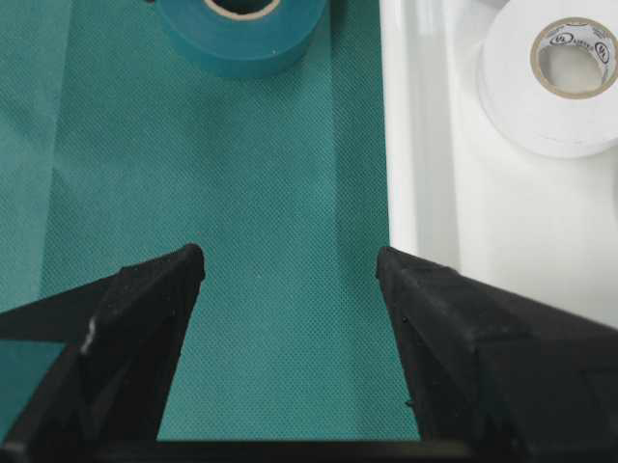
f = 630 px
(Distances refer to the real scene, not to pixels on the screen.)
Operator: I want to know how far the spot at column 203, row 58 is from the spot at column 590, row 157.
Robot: about 17.9 cm
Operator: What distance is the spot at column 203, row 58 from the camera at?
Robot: about 25.4 cm
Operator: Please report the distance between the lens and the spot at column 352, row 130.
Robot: about 27.5 cm
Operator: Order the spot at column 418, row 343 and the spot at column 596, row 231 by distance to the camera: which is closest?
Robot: the spot at column 418, row 343
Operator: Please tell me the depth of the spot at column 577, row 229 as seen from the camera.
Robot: about 28.0 cm
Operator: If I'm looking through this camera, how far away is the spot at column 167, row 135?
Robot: about 26.4 cm
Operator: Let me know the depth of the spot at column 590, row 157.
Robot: about 28.7 cm
